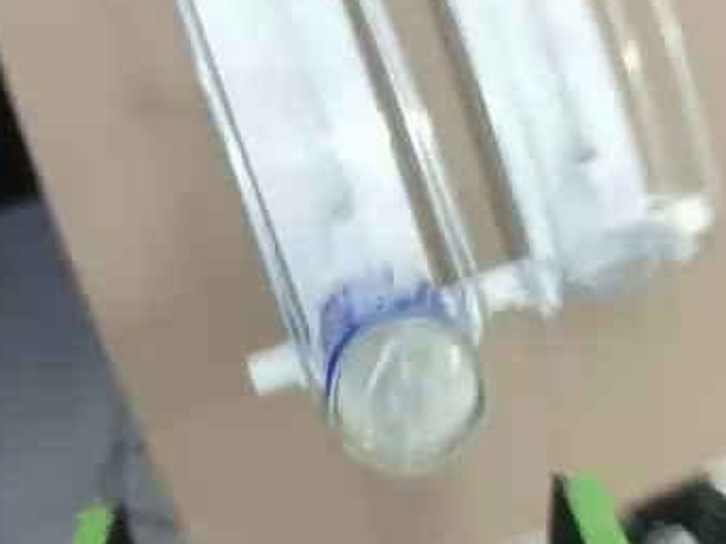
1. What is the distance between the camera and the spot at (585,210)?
33.0 cm
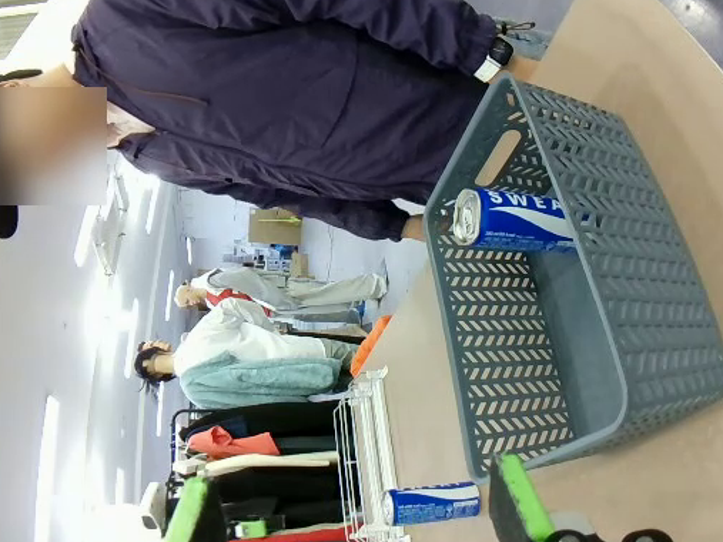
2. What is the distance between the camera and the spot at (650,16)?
42.0 cm
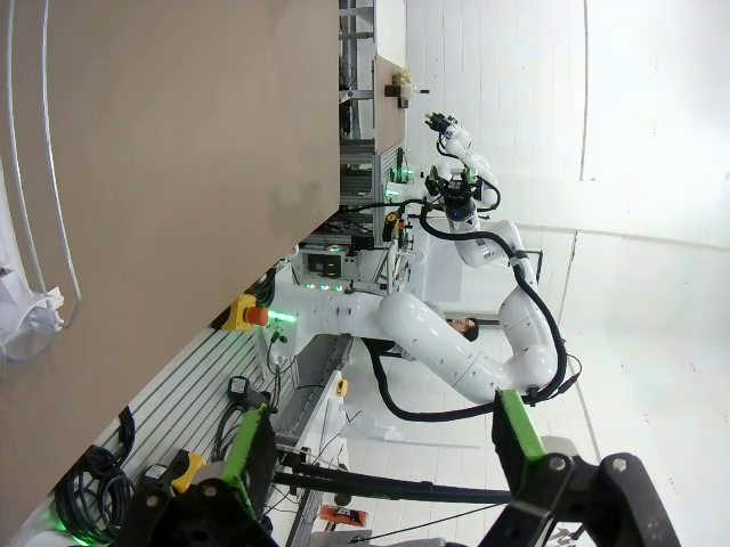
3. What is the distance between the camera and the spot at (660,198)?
396.6 cm
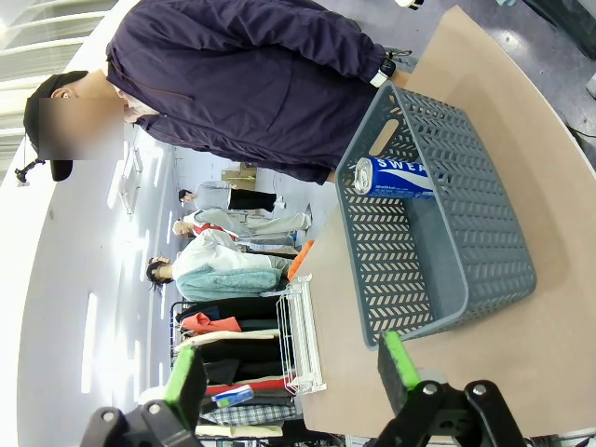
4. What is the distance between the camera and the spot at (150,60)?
58.8 cm
